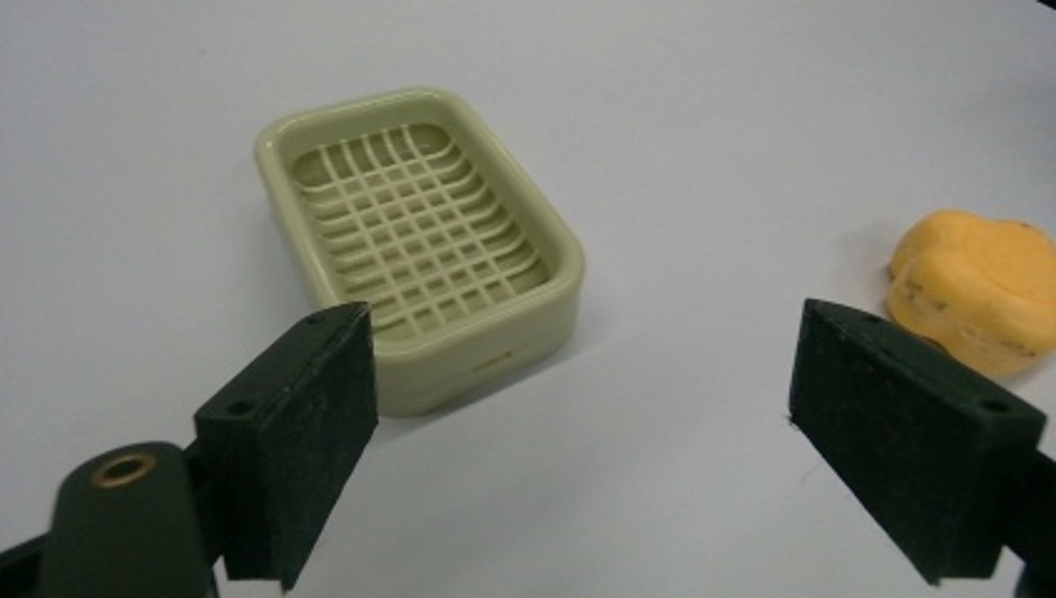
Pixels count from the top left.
the green soap dish broader than 2in
Yes or no?
Yes
The yellow flower-shaped block near (972, 265) and the green soap dish near (427, 230): distance? Tell me briefly.
About 7.7in.
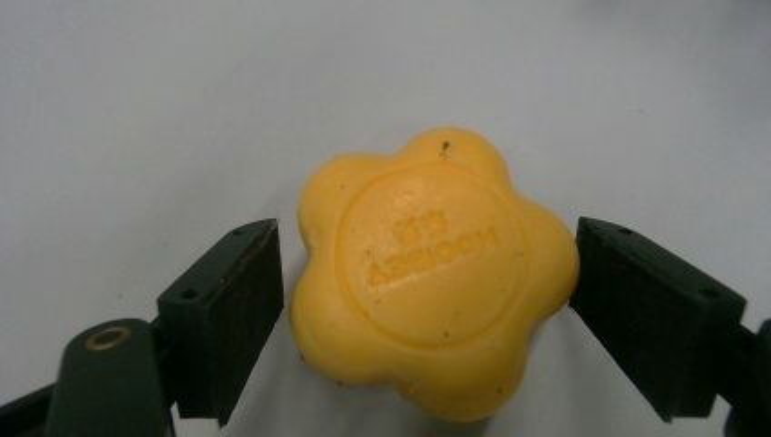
the yellow flower-shaped block broader than 5in
Yes or no?
No
